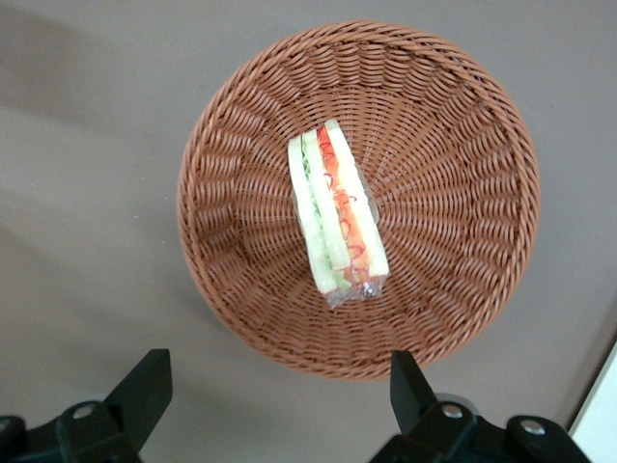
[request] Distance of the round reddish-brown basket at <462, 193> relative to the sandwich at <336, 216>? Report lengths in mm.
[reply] 149
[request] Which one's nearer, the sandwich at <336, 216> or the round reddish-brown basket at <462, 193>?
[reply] sandwich
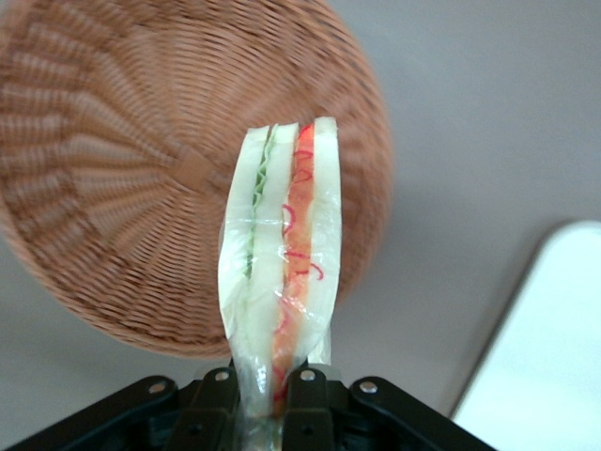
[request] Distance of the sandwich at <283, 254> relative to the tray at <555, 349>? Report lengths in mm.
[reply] 330
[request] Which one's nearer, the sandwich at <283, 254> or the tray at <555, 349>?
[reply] sandwich
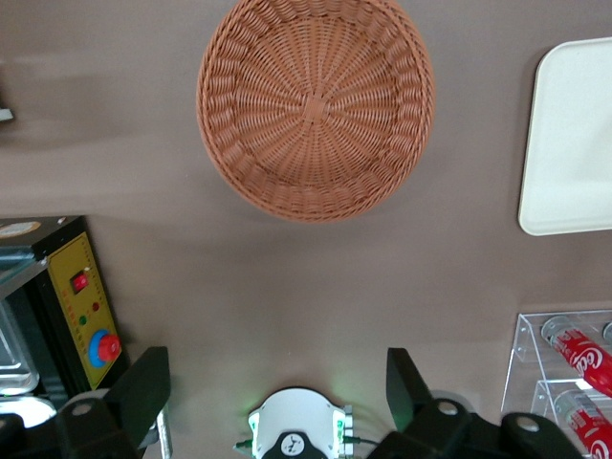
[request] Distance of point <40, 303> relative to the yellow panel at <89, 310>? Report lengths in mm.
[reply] 91
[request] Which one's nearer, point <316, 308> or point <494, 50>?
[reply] point <494, 50>
